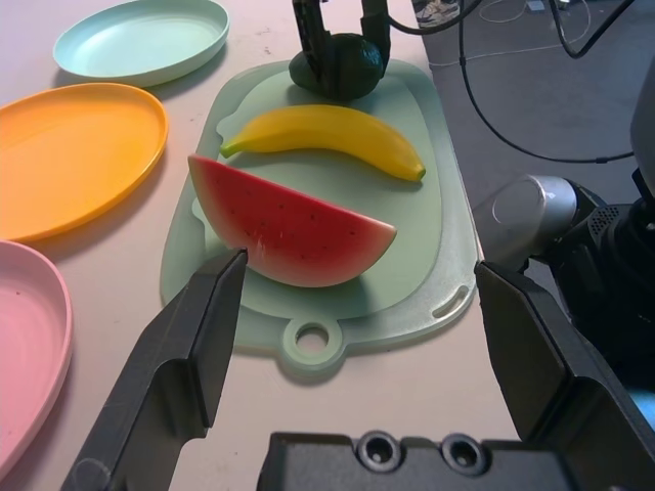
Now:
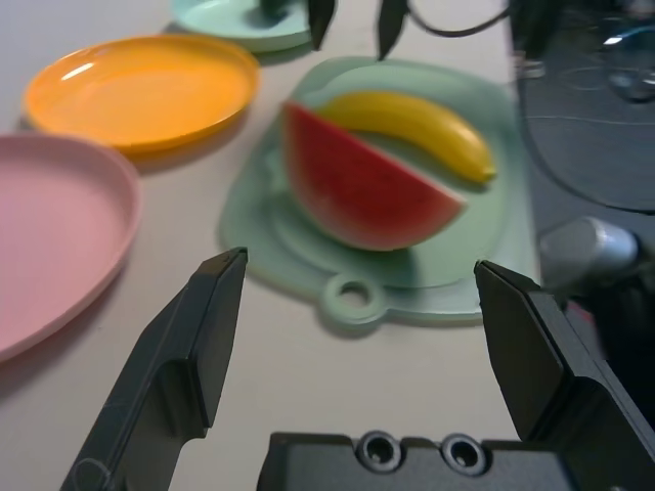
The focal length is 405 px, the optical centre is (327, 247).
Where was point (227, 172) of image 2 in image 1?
[158, 229]
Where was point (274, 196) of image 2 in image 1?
[211, 246]
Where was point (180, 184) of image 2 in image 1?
[111, 256]
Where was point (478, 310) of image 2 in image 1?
[439, 320]
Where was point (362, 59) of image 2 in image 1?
[270, 67]
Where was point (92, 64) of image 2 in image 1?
out of view
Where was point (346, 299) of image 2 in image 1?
[305, 344]
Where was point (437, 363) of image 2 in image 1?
[406, 388]
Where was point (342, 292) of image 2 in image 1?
[299, 337]
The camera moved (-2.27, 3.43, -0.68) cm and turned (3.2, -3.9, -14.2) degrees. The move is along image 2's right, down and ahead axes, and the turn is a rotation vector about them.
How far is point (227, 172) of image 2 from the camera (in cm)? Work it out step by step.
Match in image 1: (158, 229)
Lens distortion: small
Without the rotation = (158, 229) rotated by (-3.2, 3.9, 14.2) degrees = (196, 215)
Shift in y = 215 - 172 = 43 px
Pixels from centre = 215 - 247 = -32 px
Depth = (focal length * move down - pixels from centre * move ahead) / shift = (405 * 3.43 - (-32) * (-0.68)) / 43 = (1389.15 - 21.76) / 43 = 1367.39 / 43 = 31.8 cm
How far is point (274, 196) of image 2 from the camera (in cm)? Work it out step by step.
Match in image 1: (211, 246)
Lens distortion: small
Without the rotation = (211, 246) rotated by (-3.2, 3.9, 14.2) degrees = (241, 244)
Shift in y = 244 - 196 = 48 px
Pixels from centre = 244 - 247 = -3 px
Depth = (focal length * move down - pixels from centre * move ahead) / shift = (405 * 3.43 - (-3) * (-0.68)) / 48 = (1389.15 - 2.04) / 48 = 1387.11 / 48 = 28.9 cm
